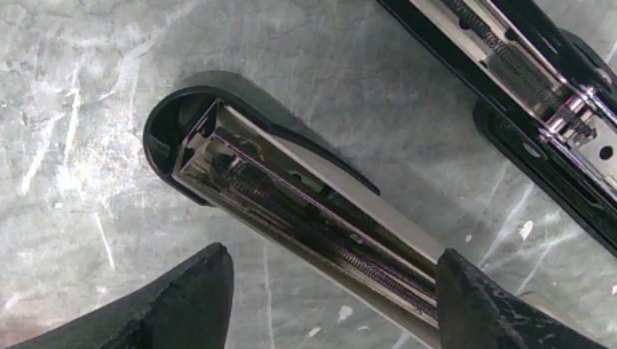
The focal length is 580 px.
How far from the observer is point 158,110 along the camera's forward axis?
0.135 m

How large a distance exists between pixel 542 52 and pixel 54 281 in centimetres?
15.5

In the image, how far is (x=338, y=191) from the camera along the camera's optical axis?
14.8cm

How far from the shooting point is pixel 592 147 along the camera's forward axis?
14.4 centimetres

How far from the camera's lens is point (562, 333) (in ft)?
0.285

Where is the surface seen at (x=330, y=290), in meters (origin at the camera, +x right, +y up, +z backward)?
(0.008, -0.039, -0.192)

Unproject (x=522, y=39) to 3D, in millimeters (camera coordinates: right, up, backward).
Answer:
(51, 32, -133)

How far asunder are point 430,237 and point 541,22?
7.0 cm

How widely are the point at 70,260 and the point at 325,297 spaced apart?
0.262 feet

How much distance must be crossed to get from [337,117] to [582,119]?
65 mm

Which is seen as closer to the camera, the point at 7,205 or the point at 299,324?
the point at 7,205

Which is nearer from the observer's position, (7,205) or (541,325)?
(541,325)

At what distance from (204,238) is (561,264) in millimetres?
122

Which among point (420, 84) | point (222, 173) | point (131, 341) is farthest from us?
point (420, 84)

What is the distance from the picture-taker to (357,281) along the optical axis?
0.158 metres

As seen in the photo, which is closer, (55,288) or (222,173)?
(222,173)

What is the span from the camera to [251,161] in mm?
140

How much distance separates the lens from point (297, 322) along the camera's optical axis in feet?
0.646

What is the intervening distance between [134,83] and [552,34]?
10.6 cm

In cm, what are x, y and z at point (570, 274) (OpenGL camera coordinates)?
(9.4, -3.6, -19.7)

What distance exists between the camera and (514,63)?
0.136 m

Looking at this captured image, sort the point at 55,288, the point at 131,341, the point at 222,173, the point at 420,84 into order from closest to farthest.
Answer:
the point at 131,341
the point at 222,173
the point at 420,84
the point at 55,288

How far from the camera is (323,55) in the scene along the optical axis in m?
0.156
